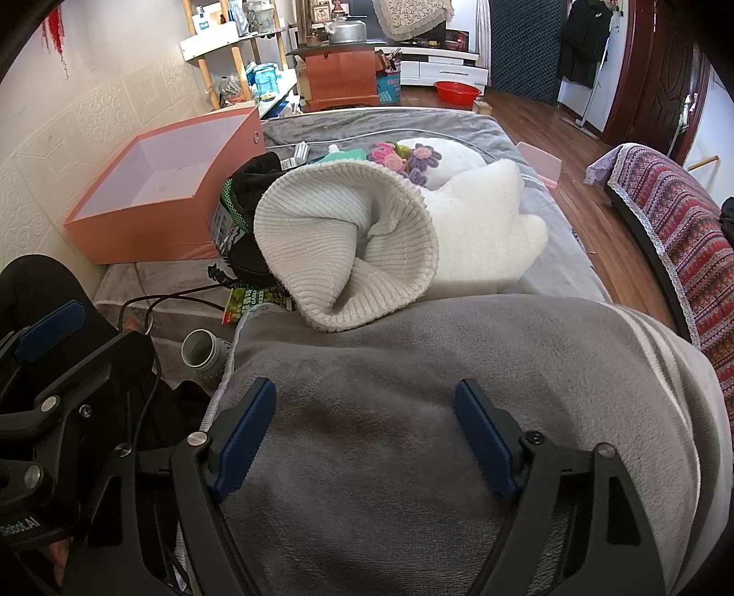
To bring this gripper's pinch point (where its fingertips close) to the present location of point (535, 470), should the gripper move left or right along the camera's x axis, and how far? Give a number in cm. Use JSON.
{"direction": "right", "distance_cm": 4.7}

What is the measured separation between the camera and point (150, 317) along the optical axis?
1.016 feet

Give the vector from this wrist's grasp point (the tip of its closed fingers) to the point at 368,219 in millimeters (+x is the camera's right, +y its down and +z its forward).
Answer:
(4, -105, 93)

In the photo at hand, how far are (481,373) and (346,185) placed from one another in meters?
0.162

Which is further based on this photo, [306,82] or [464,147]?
[306,82]

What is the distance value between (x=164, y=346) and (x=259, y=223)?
223mm

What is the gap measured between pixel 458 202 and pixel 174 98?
2.555 feet

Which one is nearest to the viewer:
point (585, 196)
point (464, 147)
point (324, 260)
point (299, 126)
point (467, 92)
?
point (324, 260)

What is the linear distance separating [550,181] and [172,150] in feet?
3.233

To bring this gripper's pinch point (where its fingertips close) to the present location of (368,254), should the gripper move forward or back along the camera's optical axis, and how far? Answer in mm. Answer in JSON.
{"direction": "forward", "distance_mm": 100}

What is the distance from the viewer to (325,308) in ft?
0.647

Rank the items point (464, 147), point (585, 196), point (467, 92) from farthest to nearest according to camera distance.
point (467, 92) > point (585, 196) > point (464, 147)

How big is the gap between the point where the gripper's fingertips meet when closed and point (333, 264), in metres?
0.106

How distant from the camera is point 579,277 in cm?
28.3

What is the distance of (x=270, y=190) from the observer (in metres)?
0.208

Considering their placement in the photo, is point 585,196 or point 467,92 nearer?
point 585,196

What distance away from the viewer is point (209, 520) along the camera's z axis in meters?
0.043

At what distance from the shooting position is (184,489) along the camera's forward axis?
1.96 inches

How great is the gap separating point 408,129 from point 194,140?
0.444 meters

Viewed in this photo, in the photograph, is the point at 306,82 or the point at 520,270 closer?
the point at 520,270

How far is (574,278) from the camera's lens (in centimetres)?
28.3

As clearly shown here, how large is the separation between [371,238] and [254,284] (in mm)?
168

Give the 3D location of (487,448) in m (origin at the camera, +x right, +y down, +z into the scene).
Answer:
(0.043, 0.049, 0.080)

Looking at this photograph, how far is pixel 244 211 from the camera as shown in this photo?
0.285m

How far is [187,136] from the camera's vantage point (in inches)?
16.54

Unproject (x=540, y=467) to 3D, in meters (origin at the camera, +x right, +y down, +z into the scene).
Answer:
(0.051, 0.046, 0.058)

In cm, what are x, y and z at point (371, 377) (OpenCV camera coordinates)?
(0.4, 3.4, 12.9)
